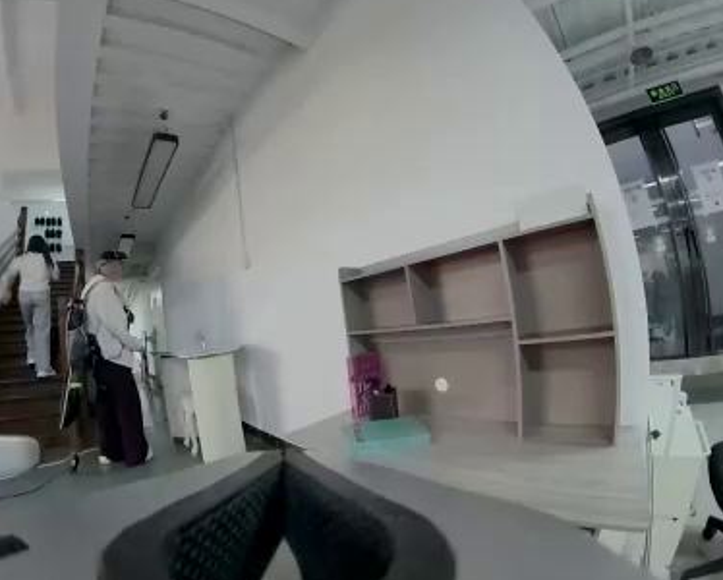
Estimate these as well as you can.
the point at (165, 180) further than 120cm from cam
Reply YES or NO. YES
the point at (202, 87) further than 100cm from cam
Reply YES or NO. YES
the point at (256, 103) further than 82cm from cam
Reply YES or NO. YES
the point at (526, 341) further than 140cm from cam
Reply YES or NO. NO
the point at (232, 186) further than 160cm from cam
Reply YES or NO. YES
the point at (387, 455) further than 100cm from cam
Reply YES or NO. NO
